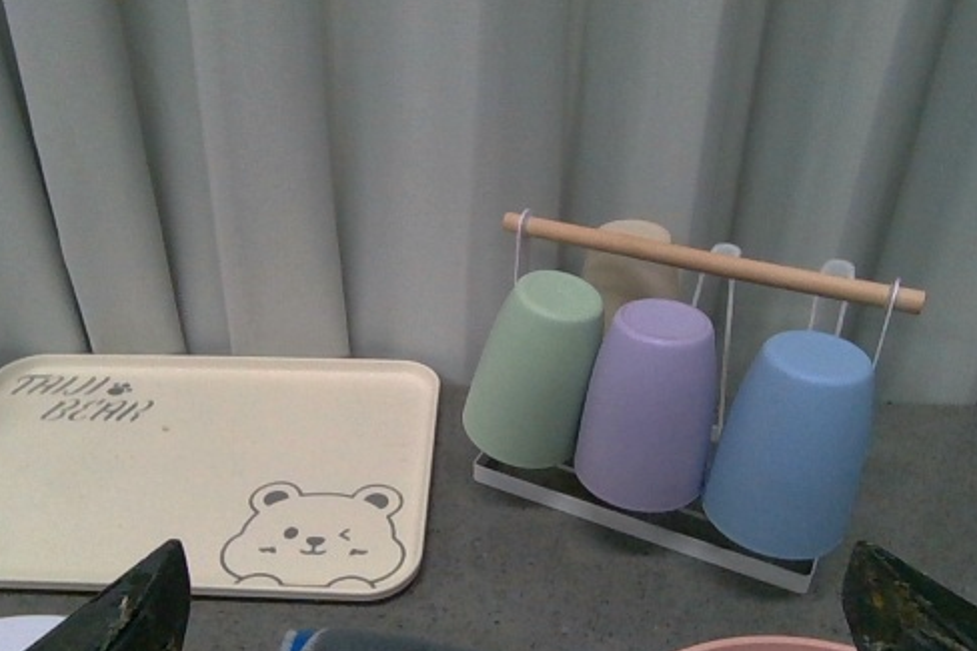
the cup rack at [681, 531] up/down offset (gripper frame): Down 10.3 inches.
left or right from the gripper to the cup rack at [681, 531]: Right.
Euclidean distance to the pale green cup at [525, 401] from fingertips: 15.1 inches.
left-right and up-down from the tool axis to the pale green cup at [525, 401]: Right 1.8 inches, then down 7.1 inches.
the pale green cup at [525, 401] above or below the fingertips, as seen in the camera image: Above.
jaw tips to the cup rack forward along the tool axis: 12.2 inches.
